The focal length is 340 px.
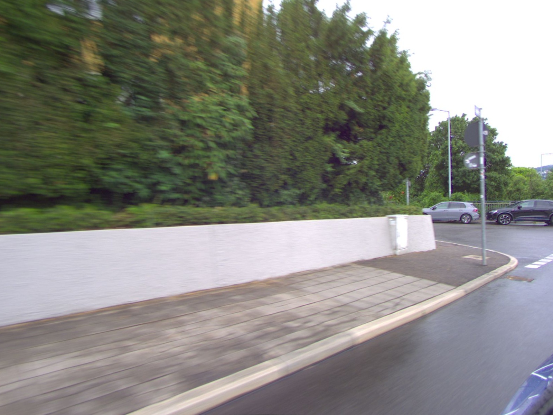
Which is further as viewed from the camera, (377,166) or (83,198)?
(377,166)

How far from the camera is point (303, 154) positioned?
24.5 ft

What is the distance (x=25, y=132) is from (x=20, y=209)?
93cm

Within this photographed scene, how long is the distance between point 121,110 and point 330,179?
545cm

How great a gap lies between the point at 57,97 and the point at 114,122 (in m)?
0.72

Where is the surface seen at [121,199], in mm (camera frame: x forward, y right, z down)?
(5618, -2576, -128)

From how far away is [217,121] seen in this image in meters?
5.64

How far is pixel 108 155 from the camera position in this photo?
16.1 feet

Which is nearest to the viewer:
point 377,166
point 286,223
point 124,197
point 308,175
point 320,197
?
point 124,197

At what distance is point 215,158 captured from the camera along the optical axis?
5.77 metres

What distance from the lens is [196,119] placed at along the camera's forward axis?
17.8 feet

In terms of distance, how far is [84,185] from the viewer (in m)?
5.03

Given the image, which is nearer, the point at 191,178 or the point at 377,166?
the point at 191,178

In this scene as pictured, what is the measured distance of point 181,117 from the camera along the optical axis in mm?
5338

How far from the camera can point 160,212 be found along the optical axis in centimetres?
531

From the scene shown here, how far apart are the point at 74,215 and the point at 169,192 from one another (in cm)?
204

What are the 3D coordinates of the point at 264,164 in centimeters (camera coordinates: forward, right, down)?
(663, -24, -81)

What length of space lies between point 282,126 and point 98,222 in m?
3.73

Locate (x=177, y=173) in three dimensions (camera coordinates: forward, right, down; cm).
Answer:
(562, -163, -55)

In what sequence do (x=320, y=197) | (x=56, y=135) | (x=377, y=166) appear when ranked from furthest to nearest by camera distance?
(x=377, y=166) → (x=320, y=197) → (x=56, y=135)

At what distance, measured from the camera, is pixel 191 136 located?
219 inches

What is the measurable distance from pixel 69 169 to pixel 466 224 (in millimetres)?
21931

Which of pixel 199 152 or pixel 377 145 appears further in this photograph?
pixel 377 145
